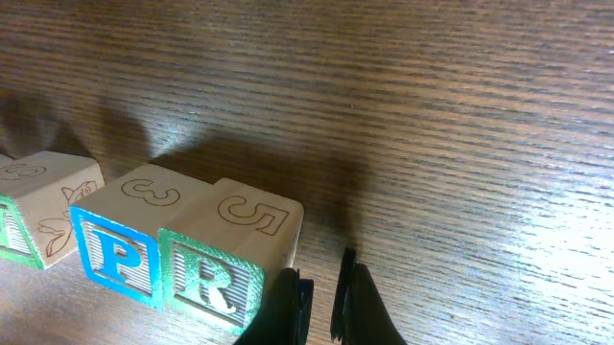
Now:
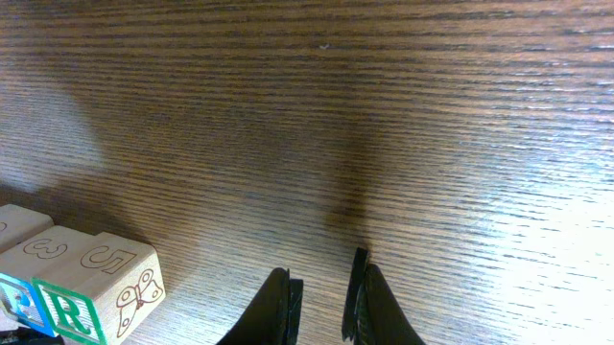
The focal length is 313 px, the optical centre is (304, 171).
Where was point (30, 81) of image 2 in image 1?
out of view
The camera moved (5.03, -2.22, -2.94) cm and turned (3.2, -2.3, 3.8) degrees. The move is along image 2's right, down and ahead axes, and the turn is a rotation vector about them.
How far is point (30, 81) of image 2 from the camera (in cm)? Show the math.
Same point in image 1: out of view, so can't triangulate
Depth ≈ 11.7 cm
